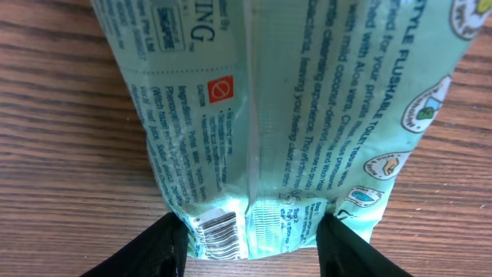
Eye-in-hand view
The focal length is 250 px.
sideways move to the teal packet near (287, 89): 1.1 centimeters right
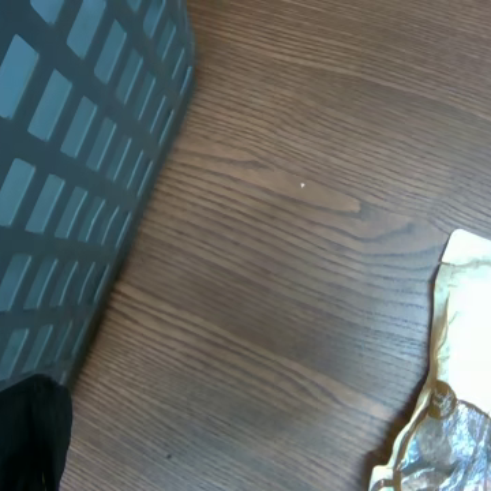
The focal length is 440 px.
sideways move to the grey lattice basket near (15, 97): 8.9 centimeters left
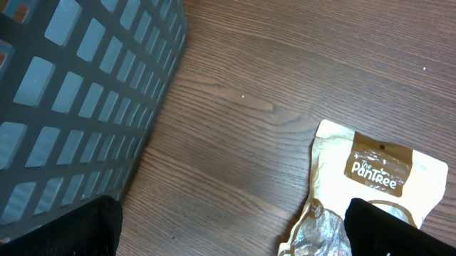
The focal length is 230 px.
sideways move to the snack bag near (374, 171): 17.4 centimeters right
